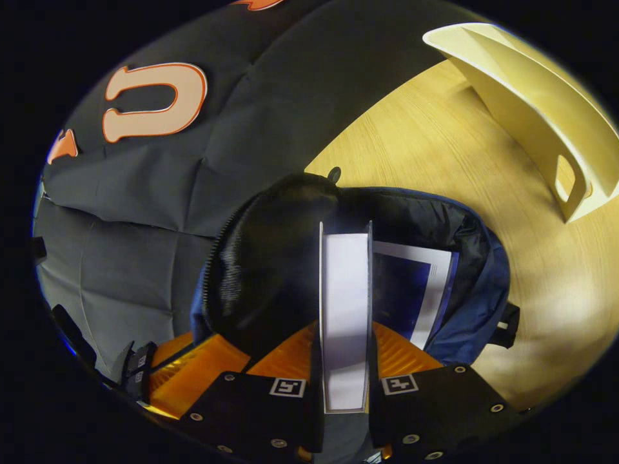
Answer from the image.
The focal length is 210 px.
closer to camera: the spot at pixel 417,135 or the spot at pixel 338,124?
spot at pixel 417,135

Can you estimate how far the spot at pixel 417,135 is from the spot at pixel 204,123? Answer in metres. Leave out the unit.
0.473

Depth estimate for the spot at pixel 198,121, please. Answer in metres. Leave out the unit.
0.376

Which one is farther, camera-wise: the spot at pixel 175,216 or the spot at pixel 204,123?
spot at pixel 175,216

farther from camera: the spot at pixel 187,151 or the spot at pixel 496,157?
spot at pixel 187,151

